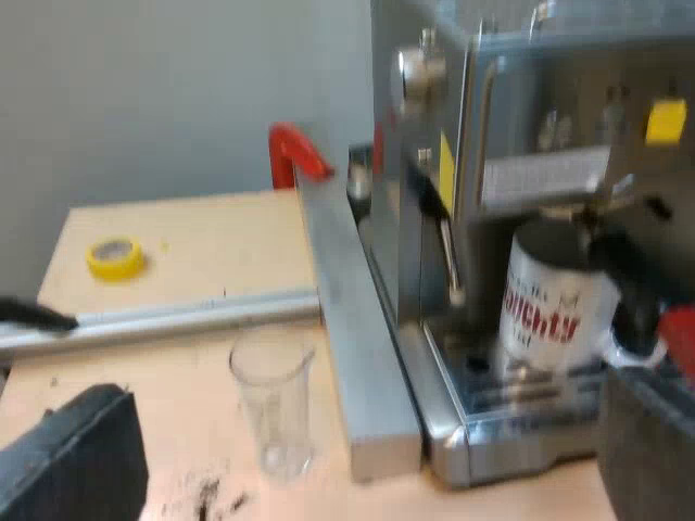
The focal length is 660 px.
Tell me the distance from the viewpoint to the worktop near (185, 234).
30.1 inches
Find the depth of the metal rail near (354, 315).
22.5 inches
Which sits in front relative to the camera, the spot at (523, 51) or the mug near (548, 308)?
the spot at (523, 51)
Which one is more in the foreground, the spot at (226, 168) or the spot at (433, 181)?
the spot at (433, 181)
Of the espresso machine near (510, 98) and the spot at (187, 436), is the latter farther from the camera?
yes
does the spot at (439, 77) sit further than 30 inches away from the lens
no
